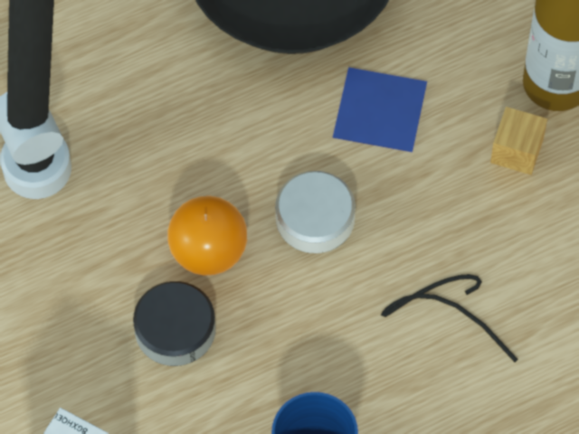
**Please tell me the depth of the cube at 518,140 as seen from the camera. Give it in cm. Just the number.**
242

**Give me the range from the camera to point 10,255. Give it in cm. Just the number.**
242

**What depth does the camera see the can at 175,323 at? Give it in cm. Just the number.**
234

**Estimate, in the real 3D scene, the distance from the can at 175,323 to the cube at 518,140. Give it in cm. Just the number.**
42

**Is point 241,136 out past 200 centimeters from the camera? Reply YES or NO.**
YES

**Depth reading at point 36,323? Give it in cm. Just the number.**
238

